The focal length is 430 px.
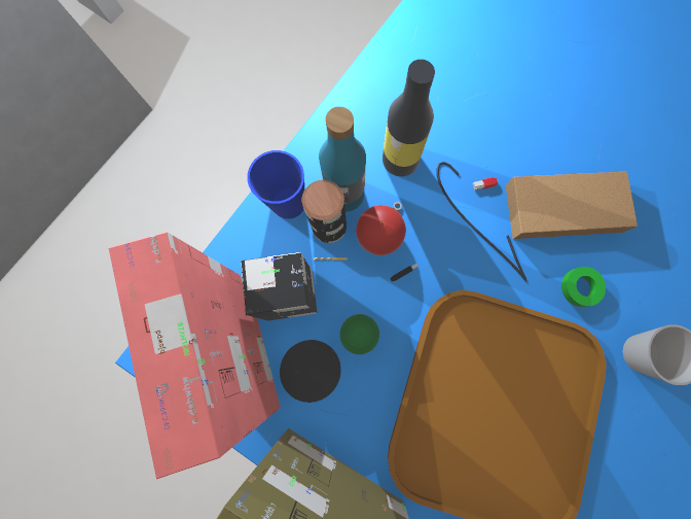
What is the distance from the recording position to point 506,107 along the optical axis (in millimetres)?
711

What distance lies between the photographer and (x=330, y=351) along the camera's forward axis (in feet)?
2.098

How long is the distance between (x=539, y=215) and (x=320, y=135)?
367 mm

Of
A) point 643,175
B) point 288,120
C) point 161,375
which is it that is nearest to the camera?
point 161,375

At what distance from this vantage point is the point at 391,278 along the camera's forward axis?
65.4 centimetres

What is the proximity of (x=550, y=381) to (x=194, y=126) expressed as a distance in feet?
5.006

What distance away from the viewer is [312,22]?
1757mm

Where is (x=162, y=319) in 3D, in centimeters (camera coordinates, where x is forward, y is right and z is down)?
(37.7, -15.0, 5.0)

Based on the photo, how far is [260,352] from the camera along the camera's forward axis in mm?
609

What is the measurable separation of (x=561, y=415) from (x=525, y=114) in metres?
0.482

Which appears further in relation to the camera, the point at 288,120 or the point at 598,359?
the point at 288,120

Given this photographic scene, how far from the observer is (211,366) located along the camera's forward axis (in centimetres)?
40.0

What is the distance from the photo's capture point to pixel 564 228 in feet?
2.066

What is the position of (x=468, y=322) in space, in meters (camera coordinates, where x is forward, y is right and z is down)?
(0.642, 0.186, 0.096)

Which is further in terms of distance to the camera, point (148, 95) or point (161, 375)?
point (148, 95)

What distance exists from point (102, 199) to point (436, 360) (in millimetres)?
1459

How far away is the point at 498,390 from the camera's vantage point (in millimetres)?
622
